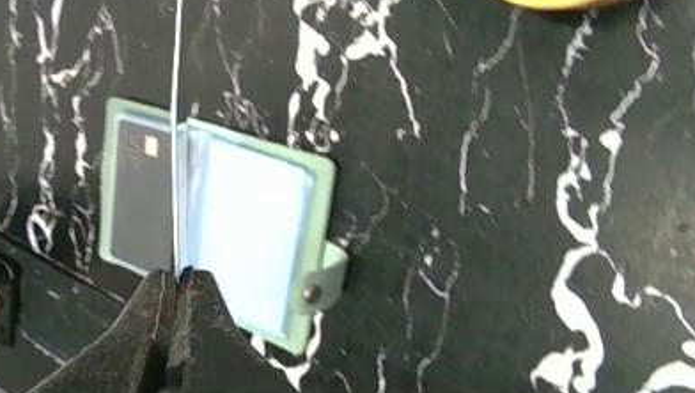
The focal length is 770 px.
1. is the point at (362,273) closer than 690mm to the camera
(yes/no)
yes
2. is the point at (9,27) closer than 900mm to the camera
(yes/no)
yes
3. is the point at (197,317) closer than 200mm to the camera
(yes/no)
yes
